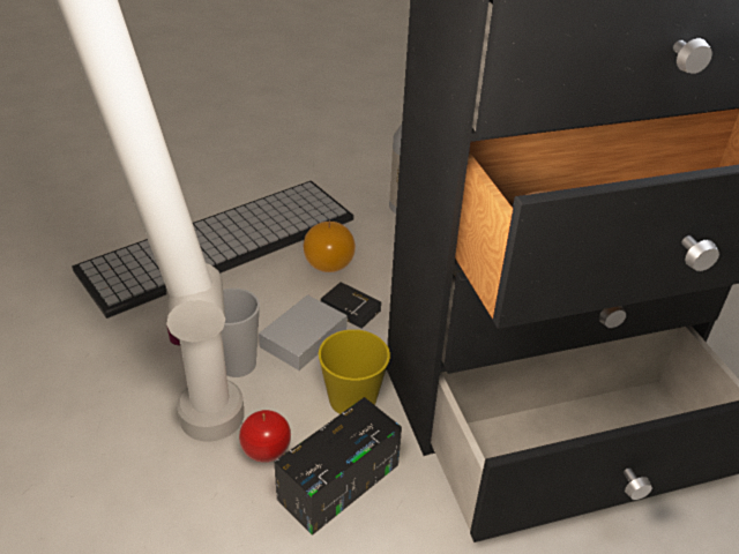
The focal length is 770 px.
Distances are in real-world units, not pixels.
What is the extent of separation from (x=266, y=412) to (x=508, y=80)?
1.596 ft

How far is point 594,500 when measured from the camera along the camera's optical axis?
2.788 ft

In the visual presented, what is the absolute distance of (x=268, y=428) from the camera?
0.885 meters

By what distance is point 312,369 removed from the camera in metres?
1.034

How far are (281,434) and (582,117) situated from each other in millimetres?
485

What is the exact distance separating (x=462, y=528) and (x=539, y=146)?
42.5 centimetres

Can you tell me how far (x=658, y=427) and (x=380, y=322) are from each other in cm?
43.4

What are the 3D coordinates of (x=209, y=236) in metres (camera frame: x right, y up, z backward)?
(-0.255, 0.065, -1.229)

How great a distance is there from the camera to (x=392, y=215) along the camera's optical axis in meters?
1.321

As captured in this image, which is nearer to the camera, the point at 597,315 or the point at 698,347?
the point at 597,315

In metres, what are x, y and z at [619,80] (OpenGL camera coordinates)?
(0.211, 0.166, -0.649)

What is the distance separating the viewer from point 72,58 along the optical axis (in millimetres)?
1764

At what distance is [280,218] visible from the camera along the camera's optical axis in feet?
4.175

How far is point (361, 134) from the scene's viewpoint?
5.036 ft

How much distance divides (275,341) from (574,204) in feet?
1.751

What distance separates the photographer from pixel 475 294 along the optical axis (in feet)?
2.501

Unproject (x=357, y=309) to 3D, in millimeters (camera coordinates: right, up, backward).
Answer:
(-17, -47, -1100)

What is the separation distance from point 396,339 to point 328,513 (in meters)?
0.231

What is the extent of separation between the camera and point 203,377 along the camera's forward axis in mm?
885
